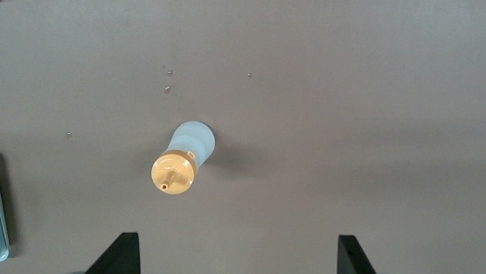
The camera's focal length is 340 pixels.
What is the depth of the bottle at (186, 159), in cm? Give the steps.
Actual size ~ 4.8 cm
Endpoints: (168, 147), (198, 167)
Size in the image = sqrt((198 - 168)**2 + (167 - 147)**2) = 36 px
Depth = focal length * actual size / size in the image = 340 * 4.8 / 36 = 45.3 cm
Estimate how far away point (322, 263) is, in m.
0.623
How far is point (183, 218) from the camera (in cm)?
60.5
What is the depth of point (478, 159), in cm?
58.5
